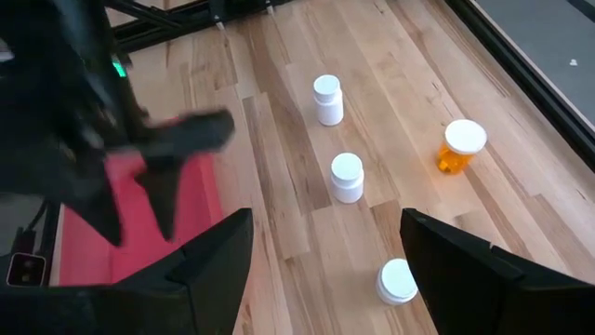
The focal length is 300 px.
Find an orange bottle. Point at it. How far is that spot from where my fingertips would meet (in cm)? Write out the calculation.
Where the fingertips would meet: pixel (332, 219), depth ~ 10.9 cm
Orange bottle: pixel (466, 135), depth ~ 34.8 cm
Ahead = object depth - fingertip depth = 34.8 - 10.9 = 23.9 cm
Right of the fingertips ~ 17.8 cm
Down from the fingertips ~ -5.6 cm
Straight-line distance = sqrt(ahead**2 + right**2 + down**2) = sqrt(23.9**2 + 17.8**2 + (-5.6)**2) = 30.3 cm
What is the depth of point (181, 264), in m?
0.07
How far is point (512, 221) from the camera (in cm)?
35.7
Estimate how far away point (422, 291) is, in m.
0.09
